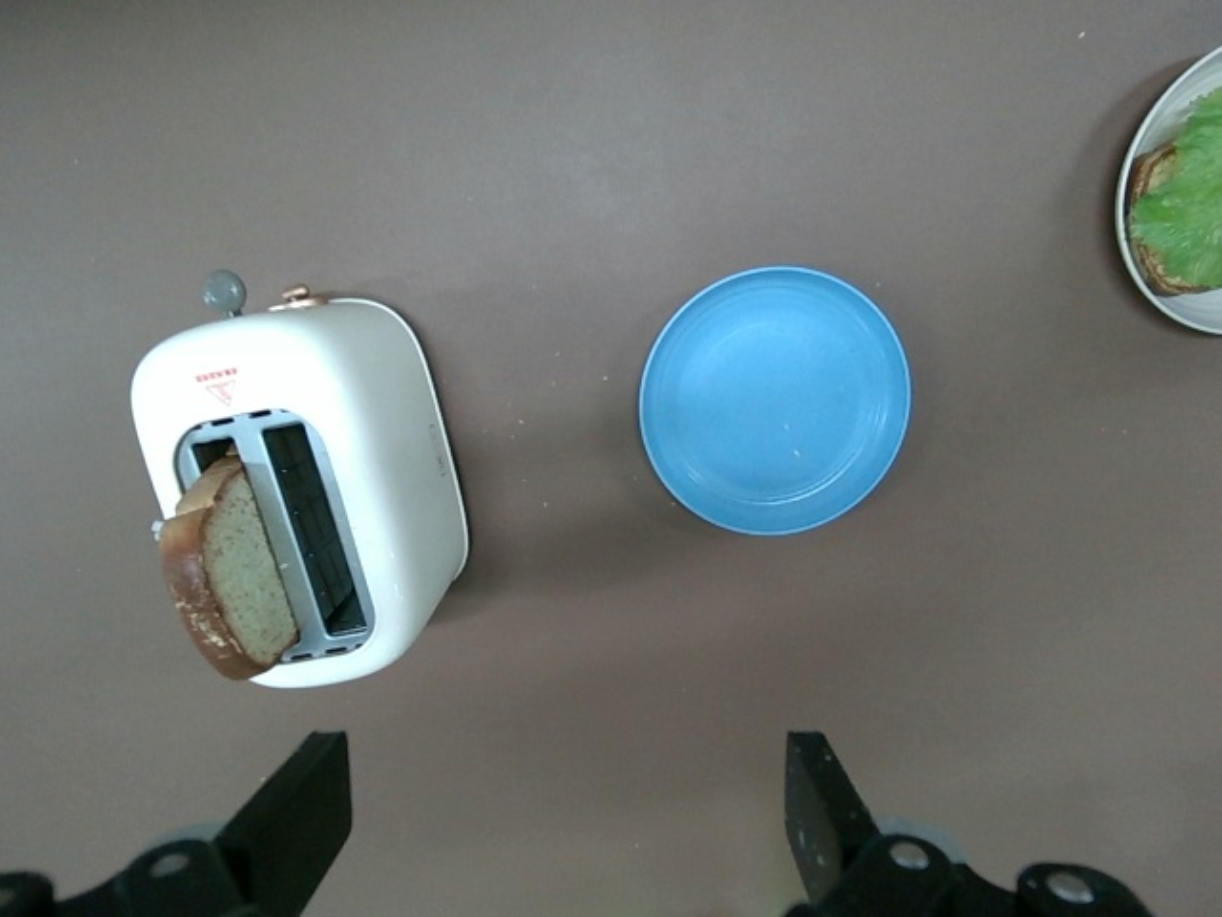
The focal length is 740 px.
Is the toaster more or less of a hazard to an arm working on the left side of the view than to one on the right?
more

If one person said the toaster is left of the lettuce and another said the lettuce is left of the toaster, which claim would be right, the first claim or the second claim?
the first claim

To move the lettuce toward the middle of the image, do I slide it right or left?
left

